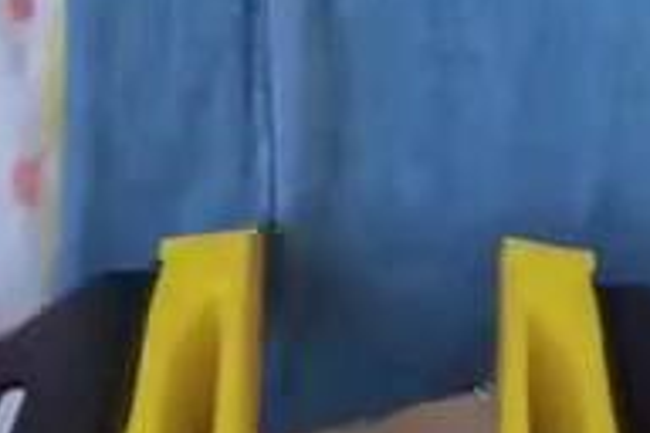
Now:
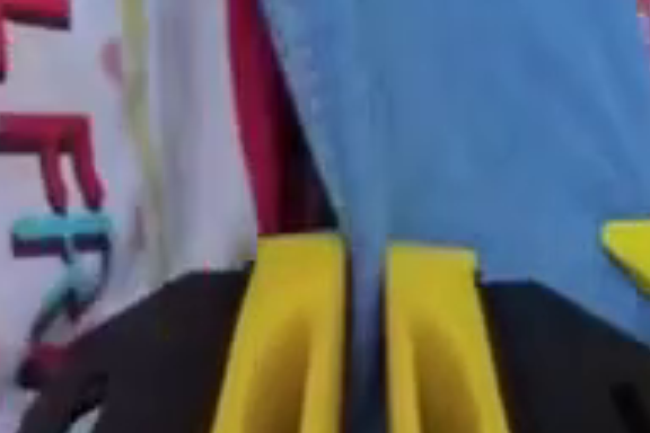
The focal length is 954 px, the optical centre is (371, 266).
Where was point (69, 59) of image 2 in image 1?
out of view
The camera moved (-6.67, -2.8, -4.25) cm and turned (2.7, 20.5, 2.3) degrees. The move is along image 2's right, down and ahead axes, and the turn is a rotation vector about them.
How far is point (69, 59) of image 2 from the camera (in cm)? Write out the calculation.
Same point in image 1: out of view, so can't triangulate
Estimated depth ≈ 14.7 cm
